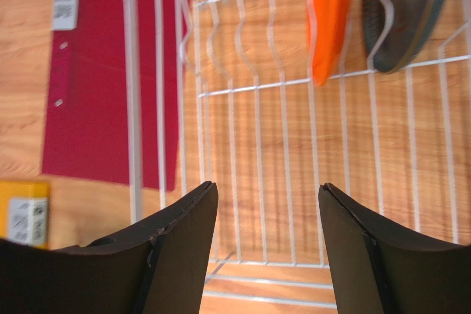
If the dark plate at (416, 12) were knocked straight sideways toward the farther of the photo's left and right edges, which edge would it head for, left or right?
left
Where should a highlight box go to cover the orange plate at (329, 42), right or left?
right
